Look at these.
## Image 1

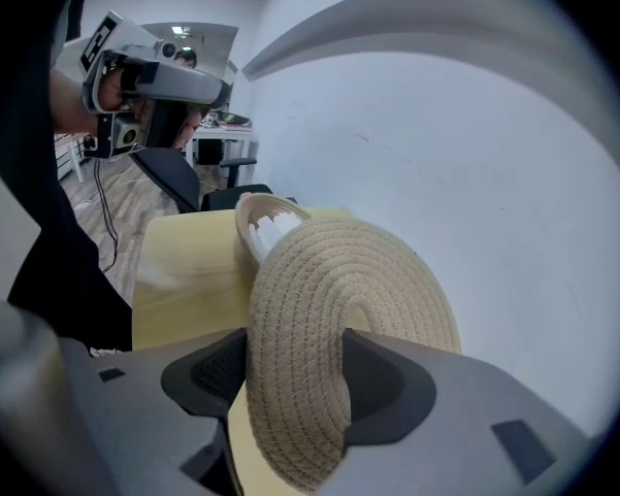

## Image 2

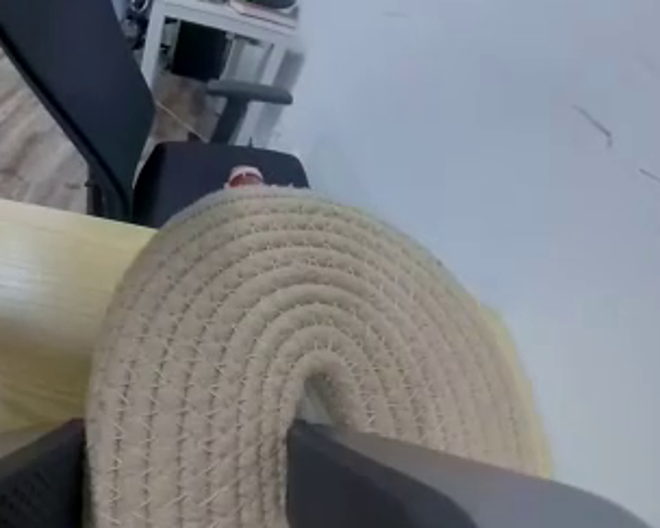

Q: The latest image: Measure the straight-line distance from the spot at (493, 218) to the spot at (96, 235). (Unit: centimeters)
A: 50.7cm
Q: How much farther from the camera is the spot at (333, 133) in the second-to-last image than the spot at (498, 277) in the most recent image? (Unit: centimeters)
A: 8.8cm
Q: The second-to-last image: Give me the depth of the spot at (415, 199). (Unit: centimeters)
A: 37.3cm
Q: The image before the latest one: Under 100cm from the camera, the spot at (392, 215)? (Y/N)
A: Y
